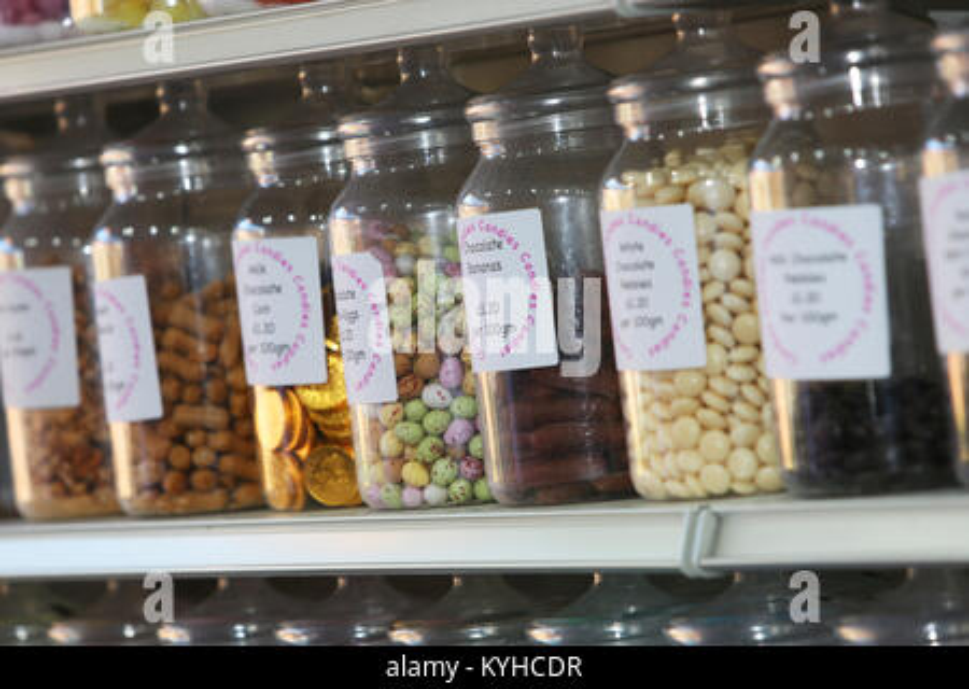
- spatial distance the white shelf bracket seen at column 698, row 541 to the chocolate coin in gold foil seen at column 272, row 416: 1 ft
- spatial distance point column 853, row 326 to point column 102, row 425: 2 ft
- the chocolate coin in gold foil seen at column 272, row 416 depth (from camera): 5 ft
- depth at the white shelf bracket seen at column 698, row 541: 4 ft
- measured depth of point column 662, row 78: 5 ft
